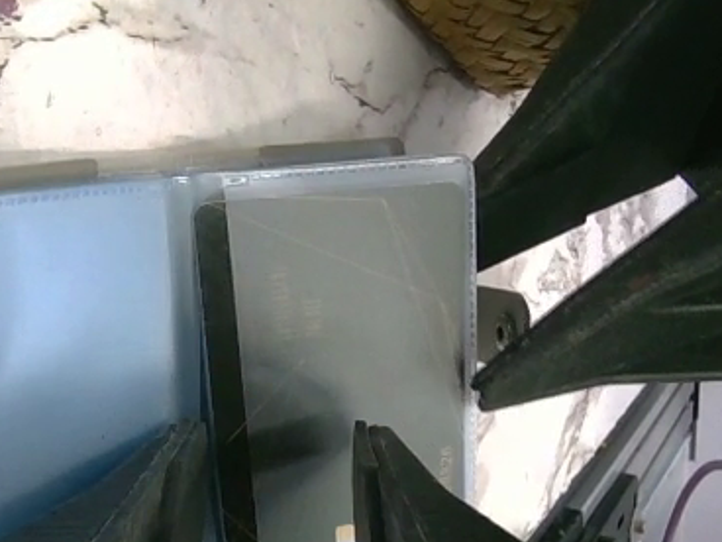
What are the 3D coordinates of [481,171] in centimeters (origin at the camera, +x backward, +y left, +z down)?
(-17.3, -2.6, -2.1)

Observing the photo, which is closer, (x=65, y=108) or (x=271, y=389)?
(x=65, y=108)

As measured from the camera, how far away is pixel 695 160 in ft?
0.651

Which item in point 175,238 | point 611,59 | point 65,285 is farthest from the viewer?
point 611,59

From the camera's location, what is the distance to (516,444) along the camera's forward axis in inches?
12.70

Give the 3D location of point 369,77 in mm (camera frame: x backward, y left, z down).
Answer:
(-208, -2, -50)

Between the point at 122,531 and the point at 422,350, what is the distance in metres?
0.089

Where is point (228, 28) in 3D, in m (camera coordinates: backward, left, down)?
(-0.161, 0.027, -0.049)

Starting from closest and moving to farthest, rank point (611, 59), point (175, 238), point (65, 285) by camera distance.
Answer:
point (65, 285) < point (175, 238) < point (611, 59)

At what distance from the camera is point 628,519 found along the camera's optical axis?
475mm

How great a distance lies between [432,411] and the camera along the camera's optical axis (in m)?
0.172

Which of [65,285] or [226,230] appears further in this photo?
[226,230]

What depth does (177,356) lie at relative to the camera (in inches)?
5.25

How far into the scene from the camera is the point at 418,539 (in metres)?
0.087

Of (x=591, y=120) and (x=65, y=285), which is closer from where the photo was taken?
(x=65, y=285)

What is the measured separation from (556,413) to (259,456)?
0.245 metres

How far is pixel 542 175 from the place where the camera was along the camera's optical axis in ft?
0.578

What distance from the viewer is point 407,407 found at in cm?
16.8

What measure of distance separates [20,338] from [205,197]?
4.6 centimetres

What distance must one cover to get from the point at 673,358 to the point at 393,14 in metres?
0.117

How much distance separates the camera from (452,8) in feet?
0.687

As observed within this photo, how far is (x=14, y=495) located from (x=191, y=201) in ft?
0.189

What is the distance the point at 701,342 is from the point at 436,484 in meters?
0.091
